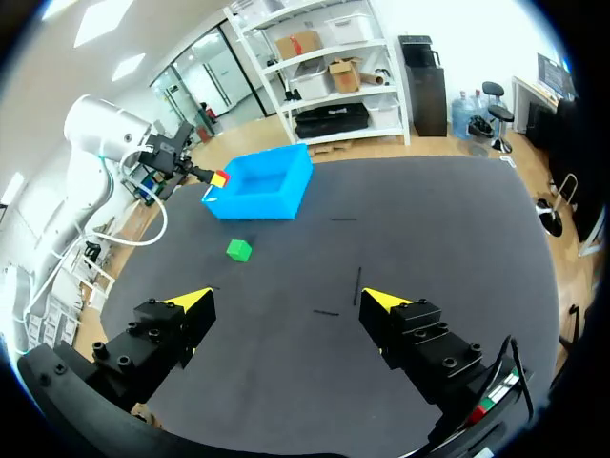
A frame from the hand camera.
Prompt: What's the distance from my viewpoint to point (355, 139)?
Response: 1.84 m

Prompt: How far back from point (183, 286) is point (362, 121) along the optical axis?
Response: 1.20 m

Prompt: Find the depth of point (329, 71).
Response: 1.31 m

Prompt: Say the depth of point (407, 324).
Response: 0.06 m

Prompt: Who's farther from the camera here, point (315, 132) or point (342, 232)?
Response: Point (315, 132)

